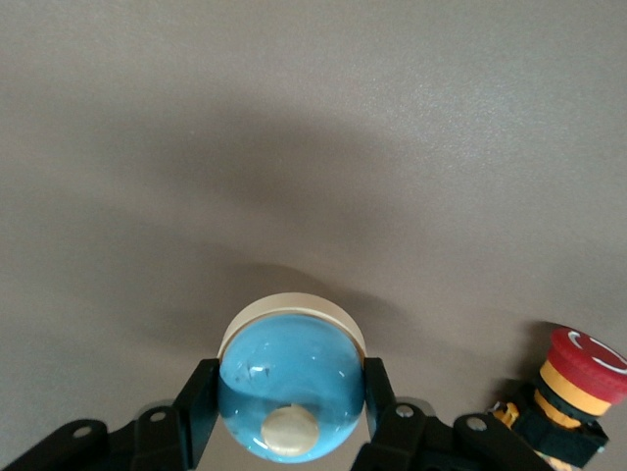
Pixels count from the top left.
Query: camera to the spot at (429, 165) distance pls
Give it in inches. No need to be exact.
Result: 7
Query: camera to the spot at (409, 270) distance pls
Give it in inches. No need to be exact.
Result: 7
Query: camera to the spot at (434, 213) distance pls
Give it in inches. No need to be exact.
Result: 7
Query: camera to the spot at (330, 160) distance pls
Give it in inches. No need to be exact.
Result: 7
